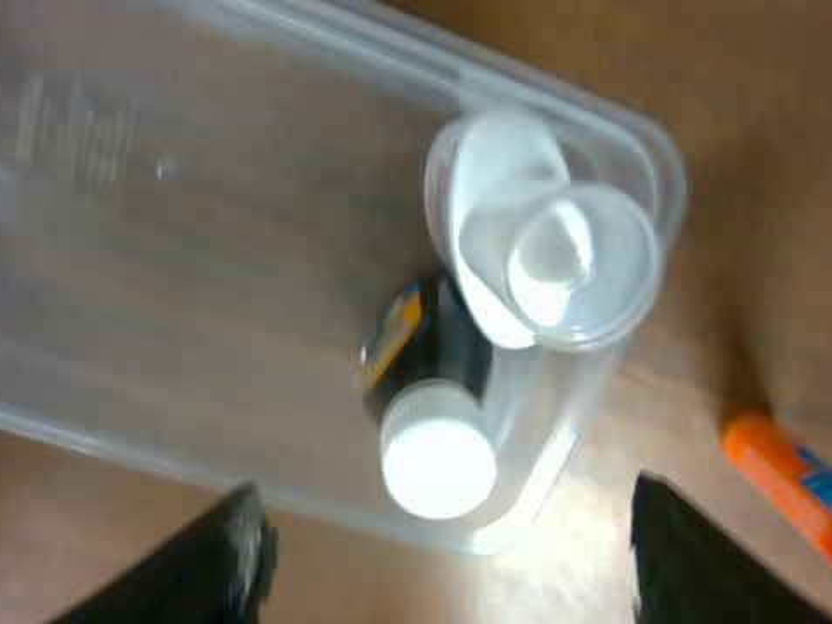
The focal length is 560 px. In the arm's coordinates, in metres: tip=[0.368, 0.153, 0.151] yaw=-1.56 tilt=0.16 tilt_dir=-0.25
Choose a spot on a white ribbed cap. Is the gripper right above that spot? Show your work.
White ribbed cap: at (437, 449)
Going straight down, the gripper lands at: (416, 347)
Error right in the picture ≈ 0.005 m
Error up in the picture ≈ -0.014 m
Picture right, in the arm's axes = (cos(yaw), sin(yaw)) = (cos(-1.56), sin(-1.56)) = (0.011, -1.000)
Picture up, in the arm's axes = (-sin(yaw), cos(yaw)) = (1.000, 0.011)
Move = error right × picture right + error up × picture up = 0.005 × (0.011, -1.000) + (-0.014) × (1.000, 0.011) = (-0.014, -0.005) m
New position = tip + move = (0.368, 0.153) + (-0.014, -0.005) = (0.354, 0.148) m
Length of the move = √((-0.014)² + (-0.005)²) = 0.015 m
Lined up (within 0.02 m)? 0.015 < 0.02, so yes
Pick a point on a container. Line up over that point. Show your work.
Container: at (151, 231)
Going straight down, the gripper lands at: (416, 347)
Error right in the picture ≈ -0.112 m
Error up in the picture ≈ 0.027 m
Picture right, in the arm's axes = (cos(yaw), sin(yaw)) = (cos(-1.56), sin(-1.56)) = (0.011, -1.000)
Picture up, in the arm's axes = (-sin(yaw), cos(yaw)) = (1.000, 0.011)
Move = error right × picture right + error up × picture up = -0.112 × (0.011, -1.000) + 0.027 × (1.000, 0.011) = (0.026, 0.112) m
New position = tip + move = (0.368, 0.153) + (0.026, 0.112) = (0.394, 0.265) m
Length of the move = √(0.026² + 0.112²) = 0.115 m
Lined up before moving (within 0.02 m)? 0.115 ≥ 0.02, so no
